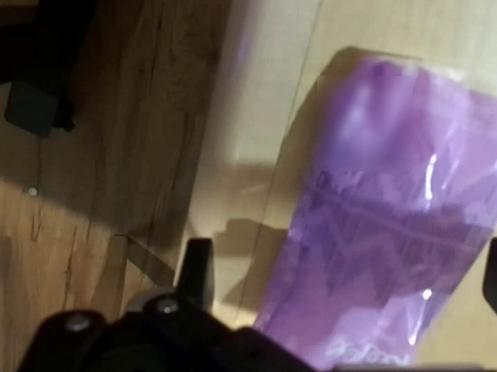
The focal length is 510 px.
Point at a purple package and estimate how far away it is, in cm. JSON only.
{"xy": [424, 147], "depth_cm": 14.9}
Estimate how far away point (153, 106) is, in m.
0.94
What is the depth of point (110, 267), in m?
0.93
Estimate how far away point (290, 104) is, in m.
0.17
